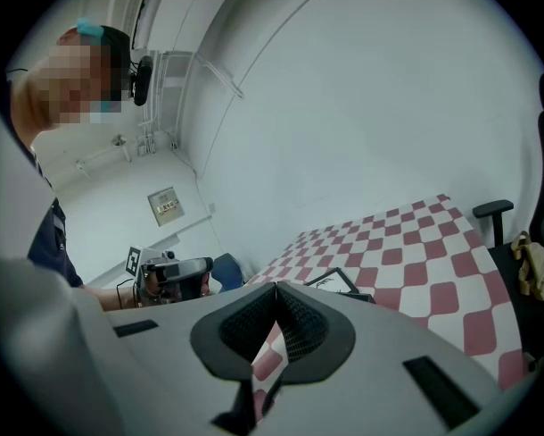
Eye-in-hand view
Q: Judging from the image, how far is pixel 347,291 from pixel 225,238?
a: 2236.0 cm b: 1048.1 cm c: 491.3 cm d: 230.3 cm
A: d
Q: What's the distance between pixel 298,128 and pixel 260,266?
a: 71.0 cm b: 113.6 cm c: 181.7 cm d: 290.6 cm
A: c
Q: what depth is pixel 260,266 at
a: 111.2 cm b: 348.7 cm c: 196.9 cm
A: c
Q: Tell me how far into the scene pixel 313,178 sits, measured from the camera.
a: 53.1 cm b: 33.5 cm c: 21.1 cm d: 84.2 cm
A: d
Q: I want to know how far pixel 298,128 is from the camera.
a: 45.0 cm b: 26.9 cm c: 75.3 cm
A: c
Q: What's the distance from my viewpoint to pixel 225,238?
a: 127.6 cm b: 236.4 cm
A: b
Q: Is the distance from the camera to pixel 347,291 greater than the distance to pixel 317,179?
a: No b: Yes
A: a
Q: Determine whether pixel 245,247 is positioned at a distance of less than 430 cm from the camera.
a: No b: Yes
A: b
